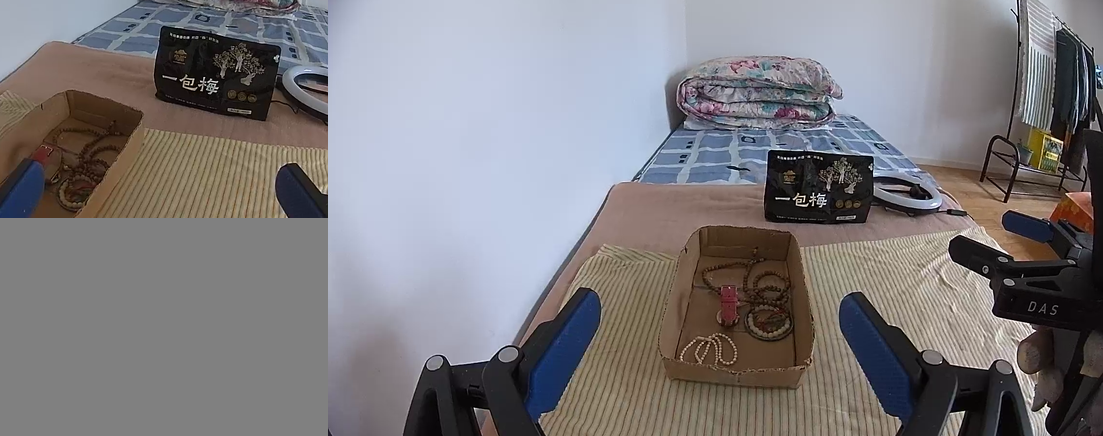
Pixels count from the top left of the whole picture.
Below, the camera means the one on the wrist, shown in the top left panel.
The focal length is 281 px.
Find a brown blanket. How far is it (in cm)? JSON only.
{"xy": [87, 68], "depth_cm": 69.2}
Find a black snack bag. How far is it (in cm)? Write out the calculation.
Pixel: (217, 80)
Edge pixels: (154, 61), (274, 84)
Size in pixels = √((274 - 154)² + (84 - 61)²) = 122 px
True size ≈ 23.7 cm
Distance from the camera = focal length × true size / size in pixels = 281 × 23.7 / 122 = 54.6 cm
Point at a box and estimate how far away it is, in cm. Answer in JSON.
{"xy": [110, 172], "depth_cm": 34.2}
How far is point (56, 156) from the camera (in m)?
0.419
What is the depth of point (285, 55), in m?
0.826
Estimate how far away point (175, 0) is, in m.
1.264
